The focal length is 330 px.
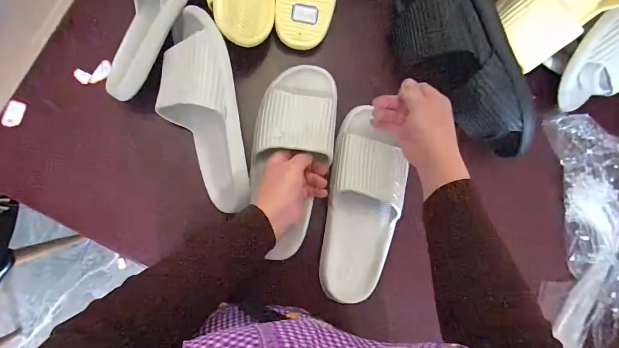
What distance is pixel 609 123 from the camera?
0.614 meters

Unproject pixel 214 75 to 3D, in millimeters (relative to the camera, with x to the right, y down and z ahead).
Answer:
(-116, -120, 400)

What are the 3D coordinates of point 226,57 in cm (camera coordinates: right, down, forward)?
(-10.4, -14.4, 40.9)

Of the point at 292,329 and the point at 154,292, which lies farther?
the point at 154,292

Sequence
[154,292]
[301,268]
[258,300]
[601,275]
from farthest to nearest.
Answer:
[601,275], [301,268], [258,300], [154,292]

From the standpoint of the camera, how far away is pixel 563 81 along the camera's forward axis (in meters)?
0.529

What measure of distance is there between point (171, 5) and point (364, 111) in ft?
0.976

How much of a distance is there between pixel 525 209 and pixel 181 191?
53.9 cm

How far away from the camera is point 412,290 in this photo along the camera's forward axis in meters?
0.504

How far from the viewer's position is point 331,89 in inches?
19.89

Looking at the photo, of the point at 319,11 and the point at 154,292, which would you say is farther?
the point at 319,11

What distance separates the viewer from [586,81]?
52.2cm

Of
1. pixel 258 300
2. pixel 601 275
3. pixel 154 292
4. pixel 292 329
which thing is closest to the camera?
pixel 292 329

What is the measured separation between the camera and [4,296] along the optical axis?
1114 mm

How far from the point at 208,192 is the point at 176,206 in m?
0.051

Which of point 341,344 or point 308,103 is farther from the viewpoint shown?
point 308,103

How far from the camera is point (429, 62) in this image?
49.2 cm

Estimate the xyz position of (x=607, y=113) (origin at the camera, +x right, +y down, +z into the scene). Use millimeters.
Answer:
(508, -103, 602)

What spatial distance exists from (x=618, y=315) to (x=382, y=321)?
0.380 m

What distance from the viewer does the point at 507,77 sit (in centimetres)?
44.9

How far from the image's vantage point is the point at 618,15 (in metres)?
0.477

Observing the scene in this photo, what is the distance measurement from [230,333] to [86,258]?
1185 millimetres

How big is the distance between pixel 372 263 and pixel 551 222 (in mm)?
301
